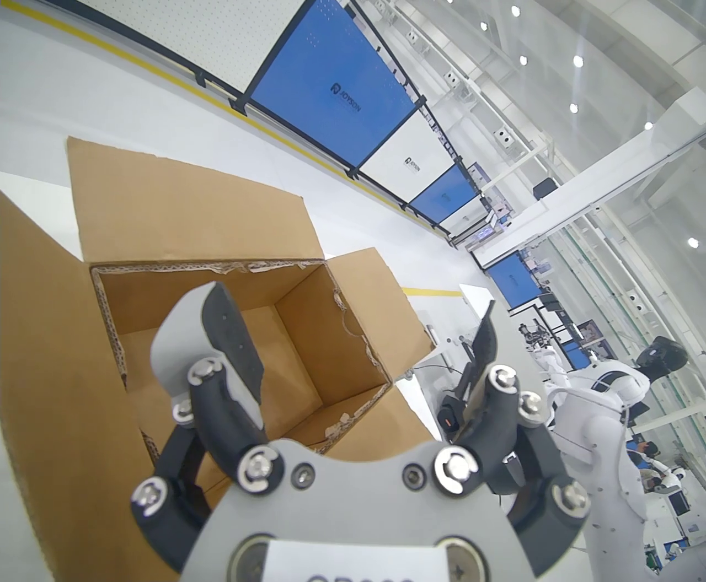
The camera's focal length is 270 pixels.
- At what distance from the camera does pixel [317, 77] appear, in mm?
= 2074
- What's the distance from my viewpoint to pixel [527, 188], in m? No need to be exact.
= 5.34
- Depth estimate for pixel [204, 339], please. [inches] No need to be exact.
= 3
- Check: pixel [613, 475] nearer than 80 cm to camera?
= yes
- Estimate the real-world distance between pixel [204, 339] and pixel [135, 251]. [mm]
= 209
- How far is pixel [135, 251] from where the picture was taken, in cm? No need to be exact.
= 22
